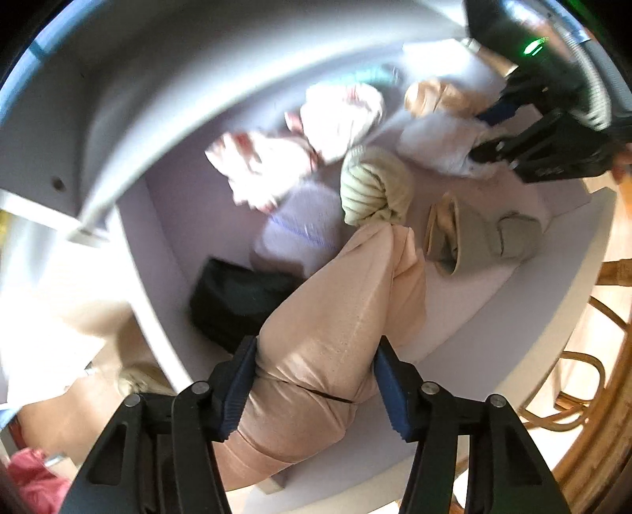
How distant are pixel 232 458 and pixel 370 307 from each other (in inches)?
4.44

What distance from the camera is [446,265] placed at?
21.5 centimetres

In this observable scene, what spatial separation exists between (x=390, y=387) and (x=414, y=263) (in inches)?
2.85

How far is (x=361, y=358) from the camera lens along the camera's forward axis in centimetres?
10.4

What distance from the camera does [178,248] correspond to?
232mm

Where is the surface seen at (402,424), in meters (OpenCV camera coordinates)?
(0.030, 0.051, 0.067)

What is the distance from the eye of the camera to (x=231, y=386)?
80 millimetres

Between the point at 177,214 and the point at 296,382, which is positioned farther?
the point at 177,214

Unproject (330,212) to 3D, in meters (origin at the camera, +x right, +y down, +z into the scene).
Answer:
(0.013, -0.049, 0.189)

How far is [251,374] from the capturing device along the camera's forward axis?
4.05 inches

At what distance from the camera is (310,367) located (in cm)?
10.2

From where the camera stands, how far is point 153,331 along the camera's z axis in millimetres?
164

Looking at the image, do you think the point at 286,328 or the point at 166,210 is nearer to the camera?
the point at 286,328

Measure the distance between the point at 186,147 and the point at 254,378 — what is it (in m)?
0.277

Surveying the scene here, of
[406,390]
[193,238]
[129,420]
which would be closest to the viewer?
[129,420]

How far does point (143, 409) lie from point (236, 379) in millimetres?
39

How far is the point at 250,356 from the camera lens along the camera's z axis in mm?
104
